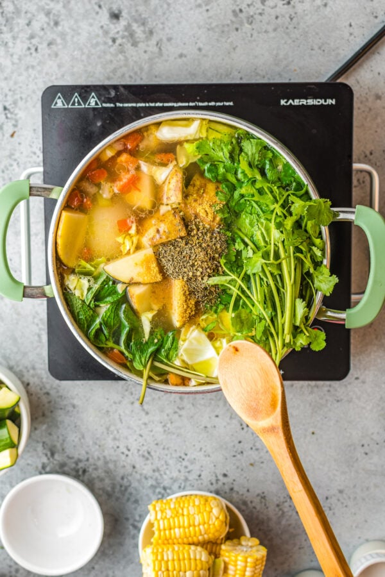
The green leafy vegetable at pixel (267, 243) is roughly 0.124 m across.
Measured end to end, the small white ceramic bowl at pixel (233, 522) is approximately 0.107 m.
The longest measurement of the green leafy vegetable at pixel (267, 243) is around 0.201 m.
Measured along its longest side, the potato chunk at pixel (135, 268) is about 0.051 m.
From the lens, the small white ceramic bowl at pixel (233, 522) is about 0.878 m away.
